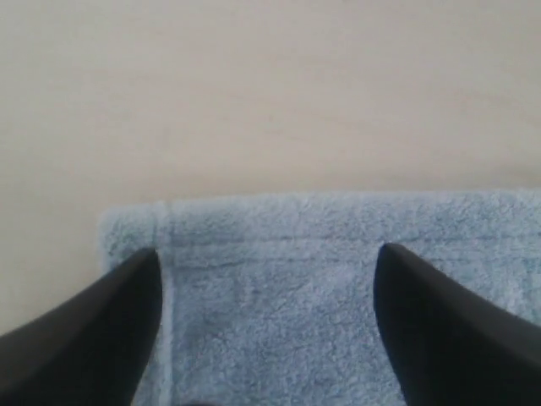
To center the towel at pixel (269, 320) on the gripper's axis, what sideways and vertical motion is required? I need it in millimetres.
Shift it 2 millimeters to the left and 18 millimeters down.
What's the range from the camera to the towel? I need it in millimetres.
The depth is 136 millimeters.
